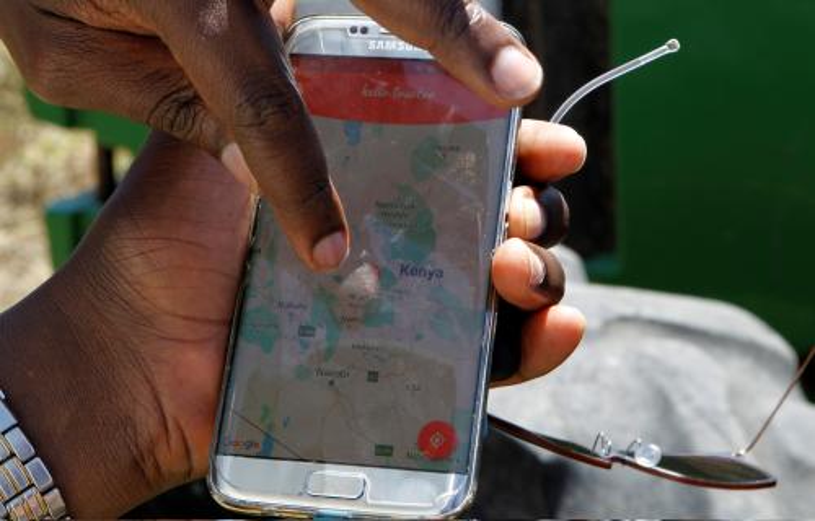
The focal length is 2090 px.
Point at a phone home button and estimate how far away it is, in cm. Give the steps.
Position in the image: (336, 485)
Edge pixels: (307, 484), (364, 487)
Apparent span = √((364 - 307)² + (487 - 484)²) = 57 px
Physical span ≈ 1.7 cm
Depth = focal length · physical span / apparent span = 2090 · 1.7 / 57 = 62.3 cm
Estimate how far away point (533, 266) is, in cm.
60.5
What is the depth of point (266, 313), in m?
0.63
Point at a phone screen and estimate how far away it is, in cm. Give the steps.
Position in the image: (392, 284)
Edge pixels: (333, 463), (431, 62)
Apparent span = √((431 - 333)² + (463 - 62)²) = 413 px
Physical span ≈ 12.3 cm
Depth = focal length · physical span / apparent span = 2090 · 12.3 / 413 = 62.2 cm
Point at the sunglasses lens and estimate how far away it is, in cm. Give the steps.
Position in the image: (709, 471)
Edge pixels: (621, 461), (775, 479)
Apparent span = √((775 - 621)² + (479 - 461)²) = 155 px
Physical span ≈ 4.7 cm
Depth = focal length · physical span / apparent span = 2090 · 4.7 / 155 = 63.4 cm
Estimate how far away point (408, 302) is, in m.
0.62
